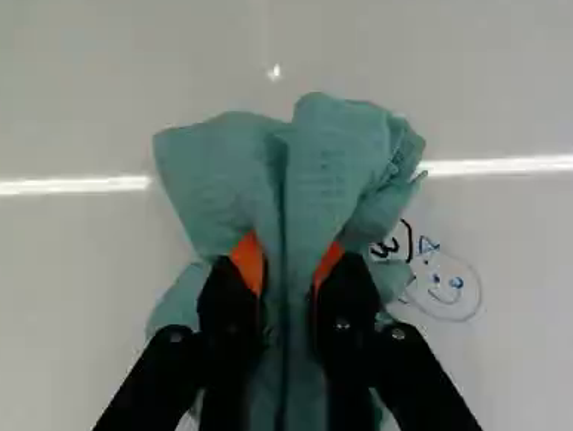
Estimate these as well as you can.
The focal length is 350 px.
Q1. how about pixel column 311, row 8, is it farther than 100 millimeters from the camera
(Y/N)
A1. Y

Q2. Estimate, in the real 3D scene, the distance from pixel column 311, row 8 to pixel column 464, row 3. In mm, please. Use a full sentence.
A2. The Euclidean distance from pixel column 311, row 8 to pixel column 464, row 3 measures 137 millimeters.

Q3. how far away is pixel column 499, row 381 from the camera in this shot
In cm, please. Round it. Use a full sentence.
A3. The camera is separated from pixel column 499, row 381 by 21 centimeters.

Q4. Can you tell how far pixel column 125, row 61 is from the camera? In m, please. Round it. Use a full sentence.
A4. The z-distance from the camera to pixel column 125, row 61 is 0.29 meters.

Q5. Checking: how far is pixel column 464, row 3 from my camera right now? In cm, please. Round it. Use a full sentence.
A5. The distance from the camera to pixel column 464, row 3 is 30 centimeters.

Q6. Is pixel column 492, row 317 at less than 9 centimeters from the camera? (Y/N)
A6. N

